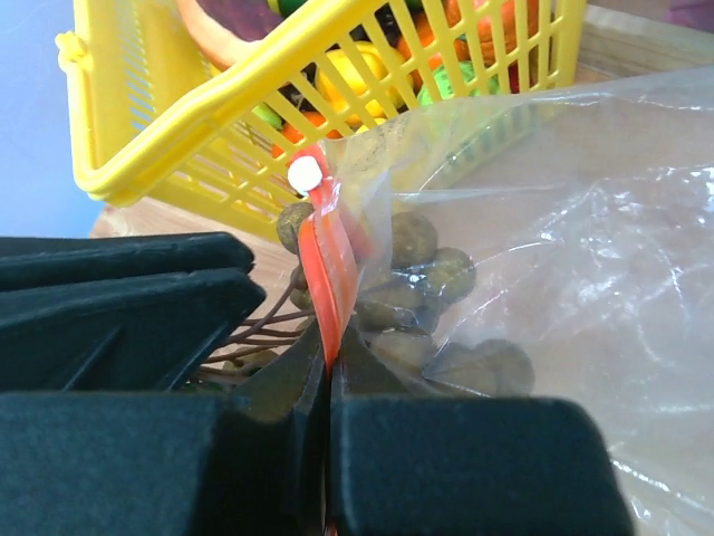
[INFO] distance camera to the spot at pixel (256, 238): 485 millimetres
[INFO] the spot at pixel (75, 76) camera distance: 273 millimetres
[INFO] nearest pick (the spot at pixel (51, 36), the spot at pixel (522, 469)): The spot at pixel (522, 469)
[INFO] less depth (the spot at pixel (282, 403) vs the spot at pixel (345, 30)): The spot at pixel (282, 403)
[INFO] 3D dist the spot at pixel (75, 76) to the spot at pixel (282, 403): 297 millimetres
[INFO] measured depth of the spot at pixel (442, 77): 293 millimetres
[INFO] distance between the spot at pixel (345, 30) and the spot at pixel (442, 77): 120 millimetres
